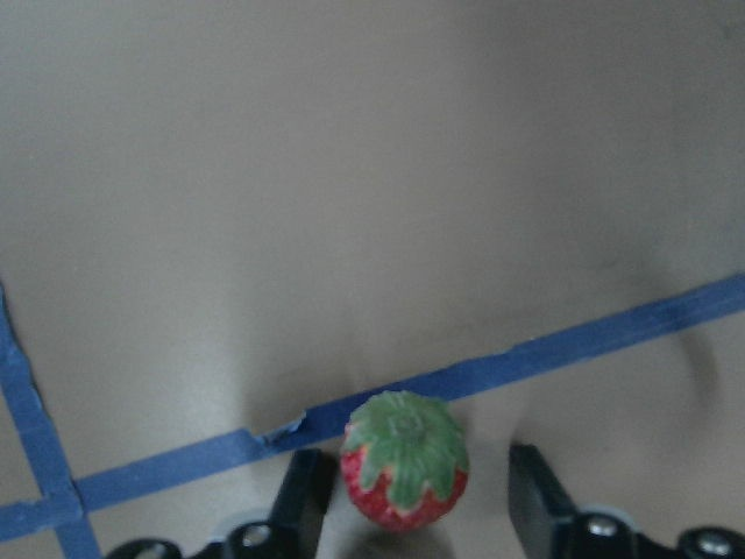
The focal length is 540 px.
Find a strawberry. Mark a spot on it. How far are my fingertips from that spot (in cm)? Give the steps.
Where the fingertips would meet: at (415, 475), depth ≈ 16.0 cm
Strawberry: at (404, 459), depth ≈ 12.2 cm
Ahead = object depth - fingertip depth = 12.2 - 16.0 = -3.8 cm
Right of the fingertips ≈ -0.5 cm
Down from the fingertips ≈ -1.8 cm
Distance = sqrt(ahead^2 + right^2 + down^2) = sqrt((-3.8)^2 + (-0.5)^2 + (-1.8)^2) = 4.2 cm
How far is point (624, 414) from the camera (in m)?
0.15
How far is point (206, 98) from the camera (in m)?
0.14
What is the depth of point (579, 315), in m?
0.15
